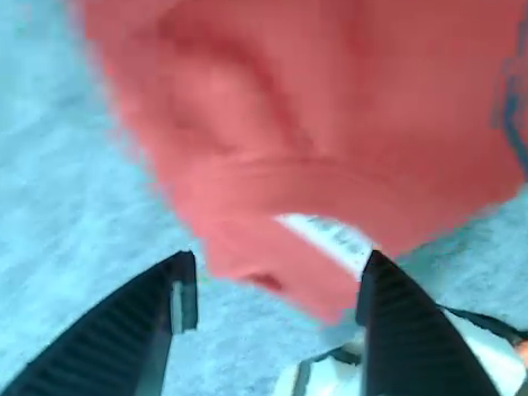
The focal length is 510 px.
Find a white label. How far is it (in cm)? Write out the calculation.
Position in the image: (337, 239)
Edge pixels: (318, 248), (338, 221)
Size in pixels = sqrt((338 - 318)^2 + (248 - 221)^2) = 34 px
True size: about 1.1 cm
Distance from the camera = focal length * true size / size in pixels = 510 * 1.1 / 34 = 16.5 cm
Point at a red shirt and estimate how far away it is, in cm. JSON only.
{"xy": [375, 71], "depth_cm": 15.8}
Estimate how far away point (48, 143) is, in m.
0.15
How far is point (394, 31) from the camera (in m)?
0.15
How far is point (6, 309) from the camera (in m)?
0.18
